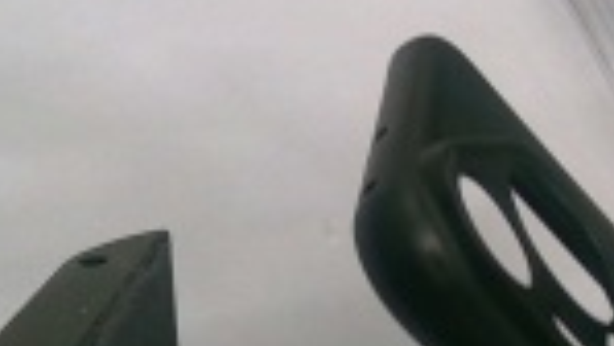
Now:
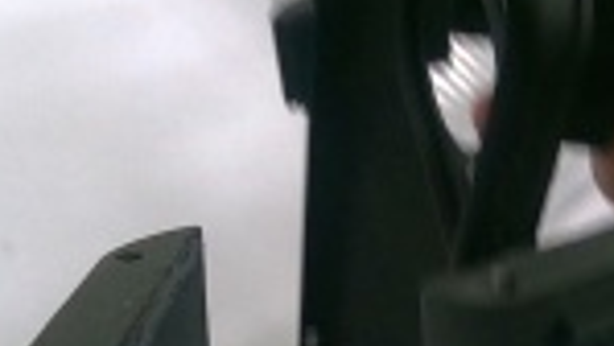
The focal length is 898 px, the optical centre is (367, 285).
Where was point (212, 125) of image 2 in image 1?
hidden
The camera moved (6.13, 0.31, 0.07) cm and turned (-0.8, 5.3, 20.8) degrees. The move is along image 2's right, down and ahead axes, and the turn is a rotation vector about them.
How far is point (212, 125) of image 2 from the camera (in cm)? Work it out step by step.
Match in image 1: hidden, so can't triangulate
Estimated depth ≈ 30.8 cm
